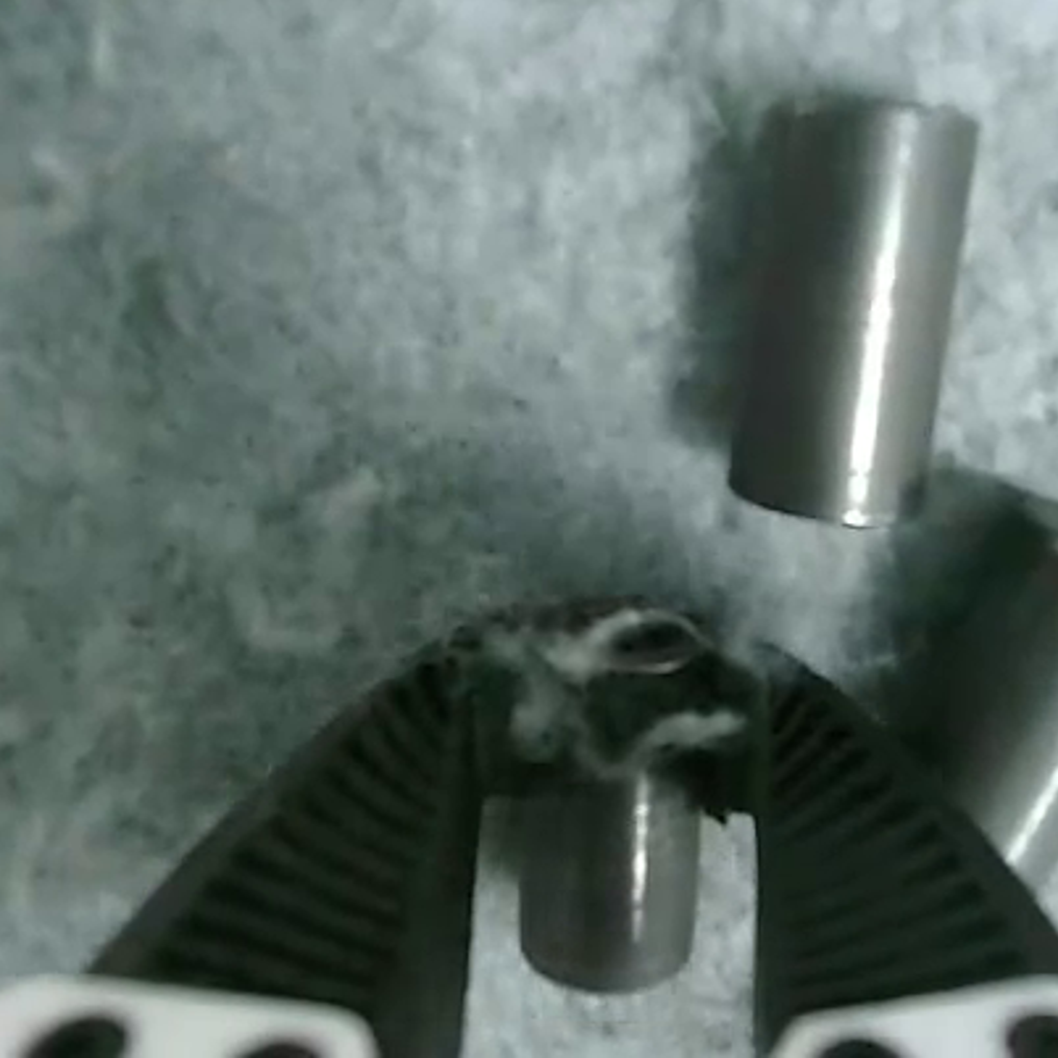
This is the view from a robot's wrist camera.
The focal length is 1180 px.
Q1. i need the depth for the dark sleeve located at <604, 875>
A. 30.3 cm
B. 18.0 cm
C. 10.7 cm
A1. C

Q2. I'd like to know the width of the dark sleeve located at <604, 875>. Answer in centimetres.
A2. 1.7 cm.

